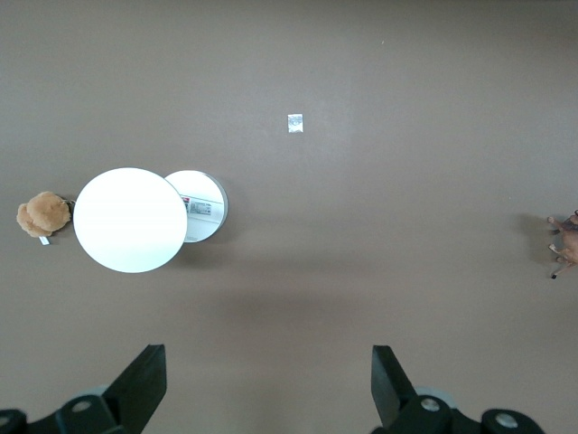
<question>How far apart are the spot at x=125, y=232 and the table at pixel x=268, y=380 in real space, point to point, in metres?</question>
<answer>That's roughly 0.403 metres.</answer>
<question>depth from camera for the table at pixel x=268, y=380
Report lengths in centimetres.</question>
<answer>Depth: 64.1 centimetres.</answer>
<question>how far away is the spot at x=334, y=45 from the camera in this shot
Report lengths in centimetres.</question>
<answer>Depth: 57.1 centimetres.</answer>
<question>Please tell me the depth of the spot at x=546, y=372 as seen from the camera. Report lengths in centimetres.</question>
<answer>64.8 centimetres or so.</answer>
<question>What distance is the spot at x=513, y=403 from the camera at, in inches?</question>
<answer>It's roughly 25.7 inches from the lens.</answer>
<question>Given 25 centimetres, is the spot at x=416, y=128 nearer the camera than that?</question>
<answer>no</answer>
